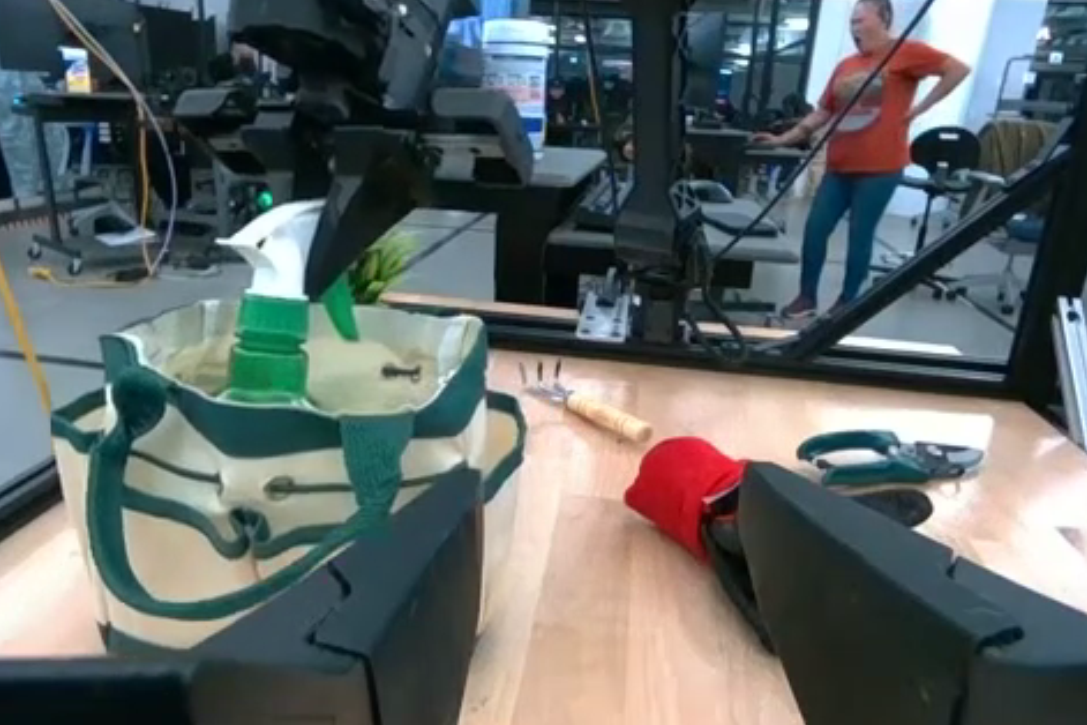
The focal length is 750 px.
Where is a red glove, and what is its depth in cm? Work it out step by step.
Location: (686, 472)
Opposite edges: (662, 530), (708, 445)
Apparent span = √((708 - 662)² + (530 - 445)²) = 97 px
Real span ≈ 5.7 cm
Distance from the camera = focal length × real span / apparent span = 750 × 5.7 / 97 = 44.1 cm
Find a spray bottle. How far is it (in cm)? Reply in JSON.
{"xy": [271, 241], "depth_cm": 31.6}
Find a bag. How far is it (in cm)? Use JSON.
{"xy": [225, 490], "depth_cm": 21.7}
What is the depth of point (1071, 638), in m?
0.059
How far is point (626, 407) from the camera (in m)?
0.640
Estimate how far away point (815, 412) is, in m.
0.653
